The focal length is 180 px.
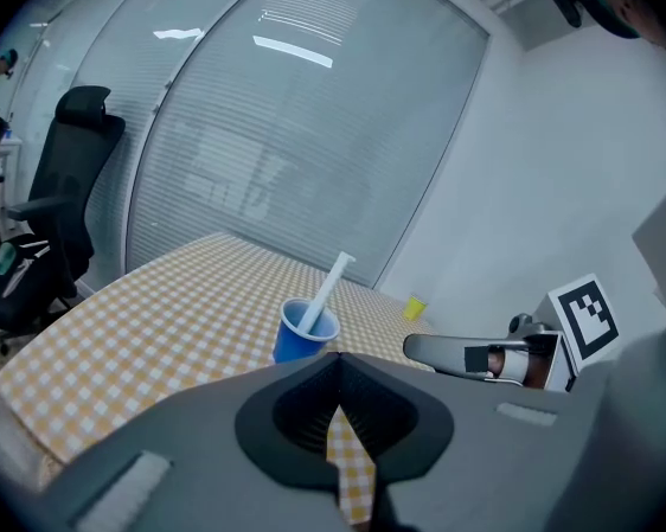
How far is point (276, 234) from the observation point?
2.001 ft

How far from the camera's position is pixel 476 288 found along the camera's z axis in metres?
0.487

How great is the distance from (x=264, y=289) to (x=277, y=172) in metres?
0.413

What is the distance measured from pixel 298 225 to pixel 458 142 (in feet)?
2.361

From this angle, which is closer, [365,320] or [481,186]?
[365,320]

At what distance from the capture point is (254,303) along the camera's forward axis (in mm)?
292

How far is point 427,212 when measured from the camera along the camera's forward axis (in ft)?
2.023

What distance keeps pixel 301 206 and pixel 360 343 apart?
1.546ft

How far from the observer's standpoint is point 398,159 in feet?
1.890

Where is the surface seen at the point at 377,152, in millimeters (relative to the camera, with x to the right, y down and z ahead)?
(155, -404, 562)

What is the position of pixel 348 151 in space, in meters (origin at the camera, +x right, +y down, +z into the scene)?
(0.053, -0.395, 0.552)

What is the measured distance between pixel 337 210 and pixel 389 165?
0.832 feet

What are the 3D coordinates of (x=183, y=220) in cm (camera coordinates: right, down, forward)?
(-55.3, -16.9, 54.3)

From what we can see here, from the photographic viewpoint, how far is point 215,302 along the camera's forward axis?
246mm

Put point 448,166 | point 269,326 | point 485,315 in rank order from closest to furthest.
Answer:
point 269,326 → point 485,315 → point 448,166

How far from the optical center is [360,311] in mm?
463

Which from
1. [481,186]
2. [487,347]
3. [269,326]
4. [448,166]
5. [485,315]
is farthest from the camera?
[448,166]

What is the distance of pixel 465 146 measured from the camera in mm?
533

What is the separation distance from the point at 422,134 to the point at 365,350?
0.756 m

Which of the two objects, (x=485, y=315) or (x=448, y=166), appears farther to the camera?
(x=448, y=166)

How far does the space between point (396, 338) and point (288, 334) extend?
1.043ft

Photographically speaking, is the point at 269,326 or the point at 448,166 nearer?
the point at 269,326

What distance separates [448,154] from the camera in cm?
56.7
